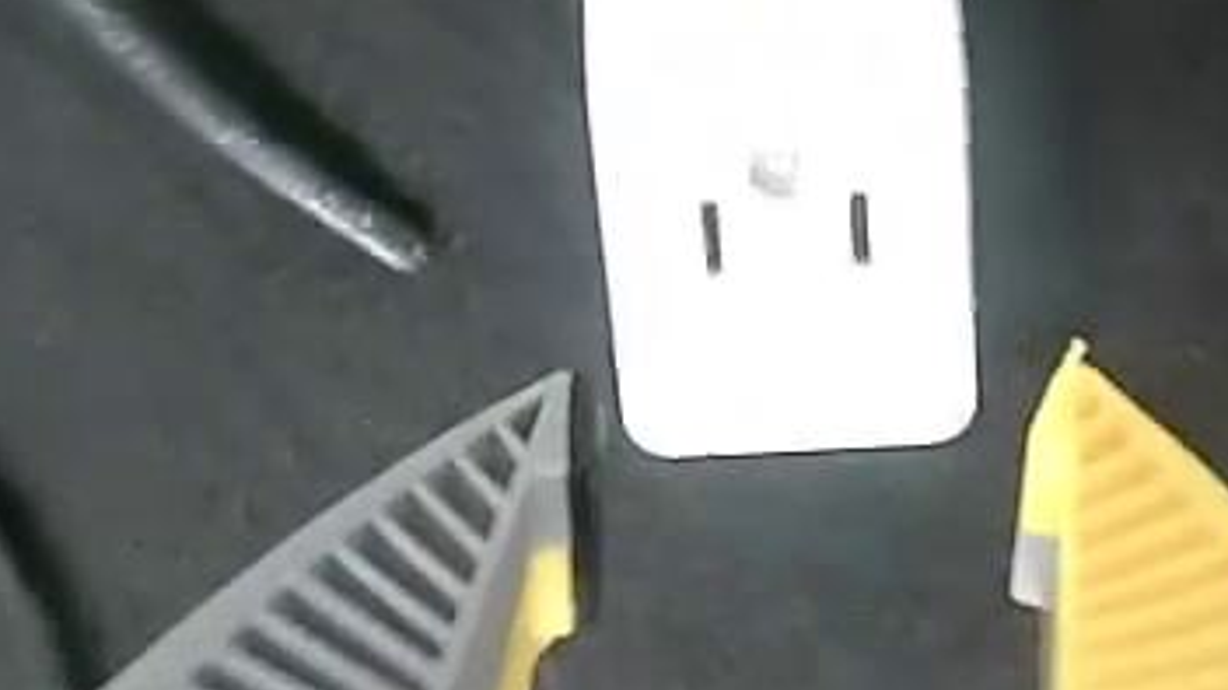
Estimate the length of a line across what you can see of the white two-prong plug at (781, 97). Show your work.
Physical span: about 3.0 cm
Edges: (587, 110), (964, 86)
Apparent span = sqrt((964 - 587)^2 + (110 - 86)^2) = 378 px
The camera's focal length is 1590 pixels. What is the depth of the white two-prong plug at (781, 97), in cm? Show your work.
Distance from the camera = focal length * physical span / apparent span = 1590 * 3.0 / 378 = 12.6 cm
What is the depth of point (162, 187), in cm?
16.9
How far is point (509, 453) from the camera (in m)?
0.120
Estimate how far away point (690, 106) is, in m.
0.127
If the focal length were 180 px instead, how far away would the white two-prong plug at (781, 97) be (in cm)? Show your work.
Distance from the camera = focal length * physical span / apparent span = 180 * 3.0 / 378 = 1.4 cm
